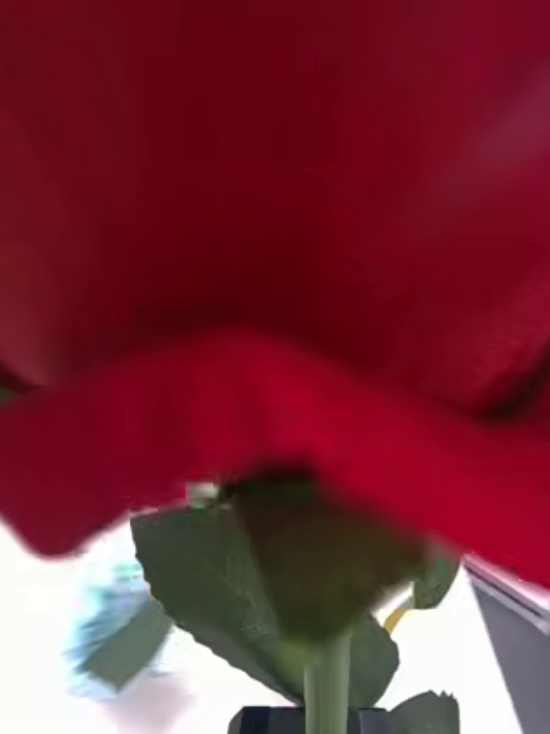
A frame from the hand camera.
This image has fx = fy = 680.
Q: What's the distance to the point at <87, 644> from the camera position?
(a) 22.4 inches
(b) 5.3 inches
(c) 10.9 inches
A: (a)
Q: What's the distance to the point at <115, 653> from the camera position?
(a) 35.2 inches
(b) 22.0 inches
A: (b)
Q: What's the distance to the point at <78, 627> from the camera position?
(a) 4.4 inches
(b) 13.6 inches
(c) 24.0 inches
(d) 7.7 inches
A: (c)
